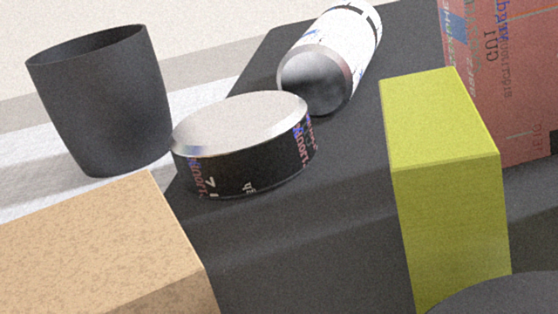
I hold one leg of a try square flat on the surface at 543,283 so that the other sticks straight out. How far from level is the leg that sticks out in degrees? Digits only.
90
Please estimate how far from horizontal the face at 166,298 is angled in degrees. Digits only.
90
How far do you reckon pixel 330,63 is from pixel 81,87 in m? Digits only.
0.159
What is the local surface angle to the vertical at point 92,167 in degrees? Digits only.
12
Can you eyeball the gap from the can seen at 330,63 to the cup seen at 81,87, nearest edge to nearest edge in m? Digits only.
0.080
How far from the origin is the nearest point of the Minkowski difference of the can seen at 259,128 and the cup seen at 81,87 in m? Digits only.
0.037
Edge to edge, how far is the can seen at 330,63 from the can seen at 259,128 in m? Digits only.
0.021
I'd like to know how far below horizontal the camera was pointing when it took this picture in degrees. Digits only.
24
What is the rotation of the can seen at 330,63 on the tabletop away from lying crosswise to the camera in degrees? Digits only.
72
